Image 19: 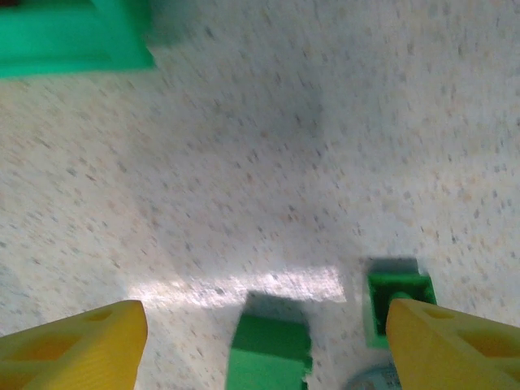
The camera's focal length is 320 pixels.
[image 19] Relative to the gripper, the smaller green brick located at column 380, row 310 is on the right.
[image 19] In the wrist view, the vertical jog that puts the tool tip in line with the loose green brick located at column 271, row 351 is 6.8 cm down.
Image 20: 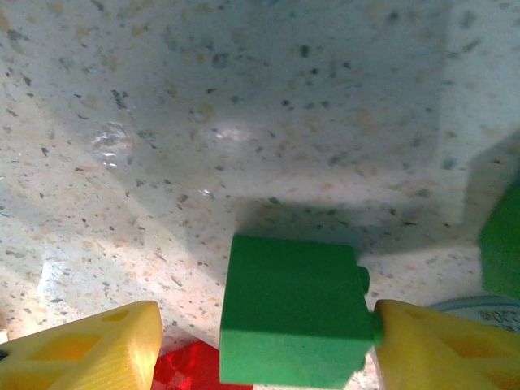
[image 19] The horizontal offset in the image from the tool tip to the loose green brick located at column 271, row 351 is 0.3 cm right.
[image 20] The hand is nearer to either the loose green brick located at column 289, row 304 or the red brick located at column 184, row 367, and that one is the loose green brick.
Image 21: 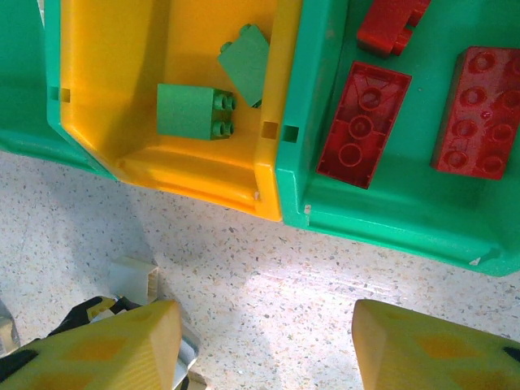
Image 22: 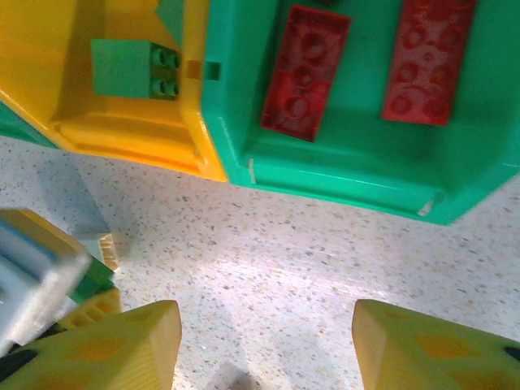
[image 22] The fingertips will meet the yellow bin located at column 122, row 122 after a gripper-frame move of 9.1 cm left, 2.6 cm up and 13.4 cm forward.
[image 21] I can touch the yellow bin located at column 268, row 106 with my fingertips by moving 0.1 cm right, 4.7 cm up and 7.1 cm forward.
